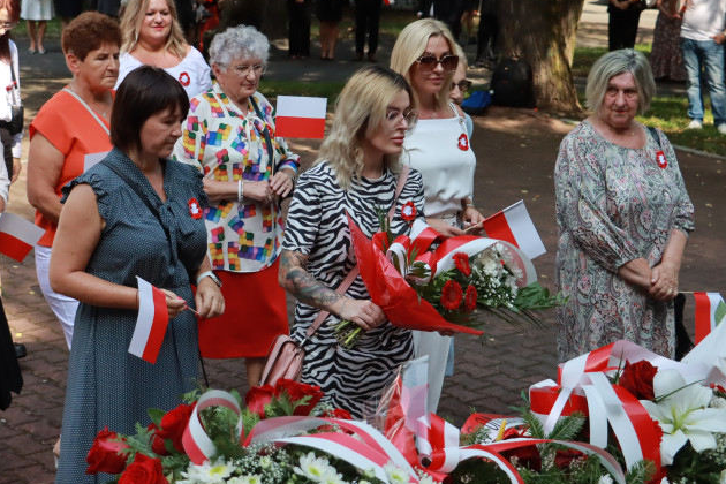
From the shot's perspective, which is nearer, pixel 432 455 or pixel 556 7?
pixel 432 455

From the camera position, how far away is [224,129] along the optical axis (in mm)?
5416

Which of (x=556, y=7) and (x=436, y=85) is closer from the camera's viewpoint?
(x=436, y=85)

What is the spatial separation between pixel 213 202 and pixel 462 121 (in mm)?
1228

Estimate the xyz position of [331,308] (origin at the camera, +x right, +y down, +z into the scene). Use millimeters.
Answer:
(-114, 236, 4083)

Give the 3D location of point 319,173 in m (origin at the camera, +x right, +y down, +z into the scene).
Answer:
(-0.16, -0.26, 4.29)

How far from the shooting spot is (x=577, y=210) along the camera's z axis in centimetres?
504

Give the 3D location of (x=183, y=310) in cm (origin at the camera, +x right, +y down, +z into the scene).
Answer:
(-61, 23, 384)

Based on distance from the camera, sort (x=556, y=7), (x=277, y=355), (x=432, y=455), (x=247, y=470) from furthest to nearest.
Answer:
(x=556, y=7) → (x=277, y=355) → (x=432, y=455) → (x=247, y=470)

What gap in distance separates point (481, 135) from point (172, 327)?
1052cm

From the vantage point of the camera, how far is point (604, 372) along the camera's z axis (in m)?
3.38

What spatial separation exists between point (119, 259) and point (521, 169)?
927cm

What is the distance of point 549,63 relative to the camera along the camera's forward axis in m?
15.1

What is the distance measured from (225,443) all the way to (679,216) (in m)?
3.25

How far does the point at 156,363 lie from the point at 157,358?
0.10 m

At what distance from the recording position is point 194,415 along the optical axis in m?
2.41

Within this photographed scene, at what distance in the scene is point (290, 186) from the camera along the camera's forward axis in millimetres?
5465

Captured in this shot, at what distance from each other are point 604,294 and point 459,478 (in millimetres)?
2384

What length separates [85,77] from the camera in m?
5.00

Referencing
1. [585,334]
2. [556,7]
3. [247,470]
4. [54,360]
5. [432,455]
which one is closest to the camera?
[247,470]

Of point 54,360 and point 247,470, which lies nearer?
point 247,470

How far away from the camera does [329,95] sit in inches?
636

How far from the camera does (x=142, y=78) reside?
3.71m
